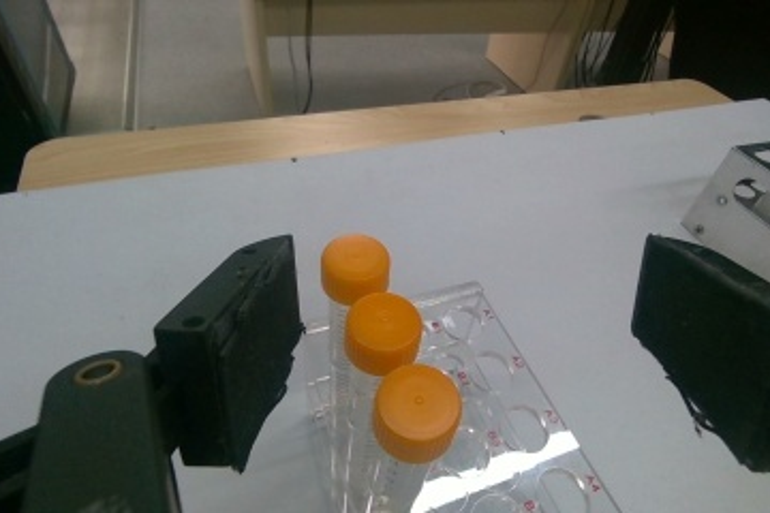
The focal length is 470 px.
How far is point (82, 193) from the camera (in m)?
0.32
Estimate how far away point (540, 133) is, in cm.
45.2
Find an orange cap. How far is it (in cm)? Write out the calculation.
Location: (418, 396)
Endpoints: (404, 459), (428, 366)
Size in the image = √((428 − 404)² + (459 − 366)²) = 96 px
Actual size ≈ 2.2 cm
Depth = focal length × actual size ÷ size in the image = 470 × 2.2 ÷ 96 = 10.8 cm
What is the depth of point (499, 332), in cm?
19.0
